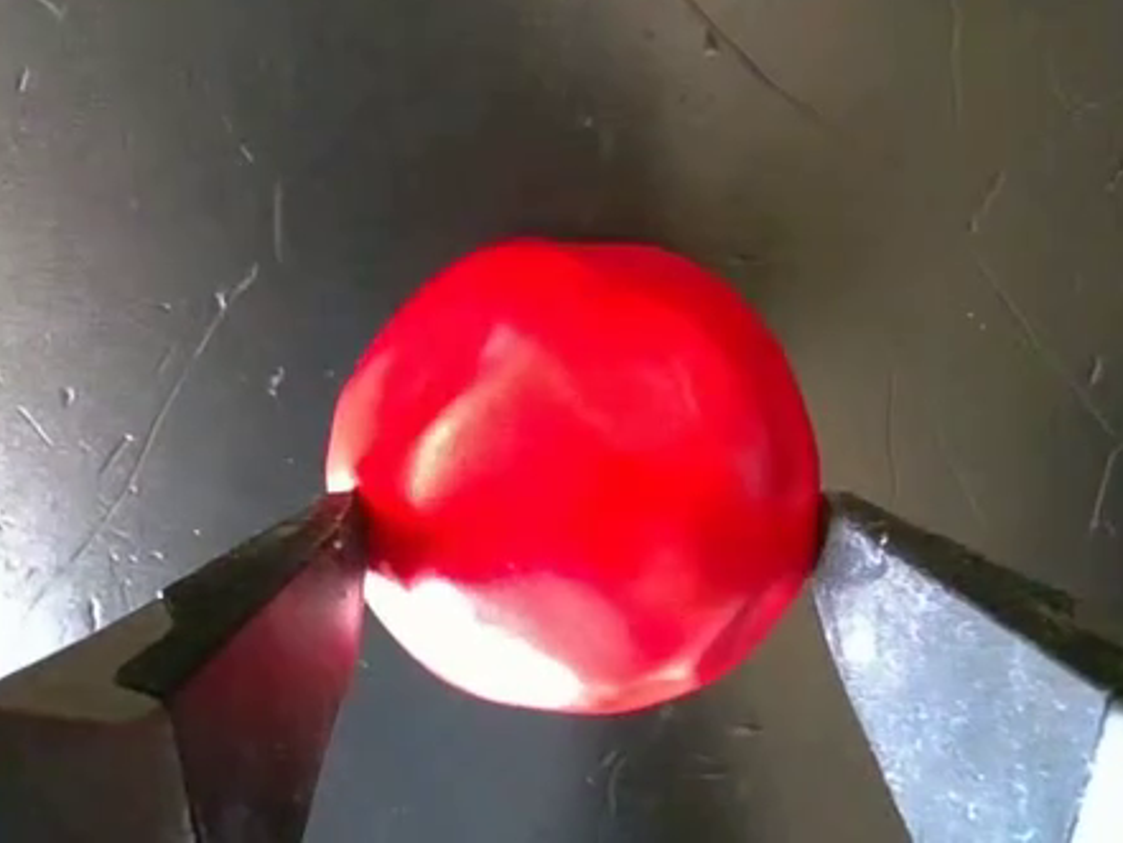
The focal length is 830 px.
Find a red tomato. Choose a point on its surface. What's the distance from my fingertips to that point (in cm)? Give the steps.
Where the fingertips would meet: at (598, 535), depth ≈ 11.0 cm
Red tomato: at (576, 452), depth ≈ 9.3 cm
Ahead = object depth - fingertip depth = 9.3 - 11.0 = -1.7 cm
Right of the fingertips ≈ -0.4 cm
Down from the fingertips ≈ -1.2 cm
Total distance = √(ahead² + right² + down²) = √((-1.7)² + (-0.4)² + (-1.2)²) = 2.1 cm
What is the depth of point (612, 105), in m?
0.129
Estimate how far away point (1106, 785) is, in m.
0.058
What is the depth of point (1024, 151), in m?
0.128
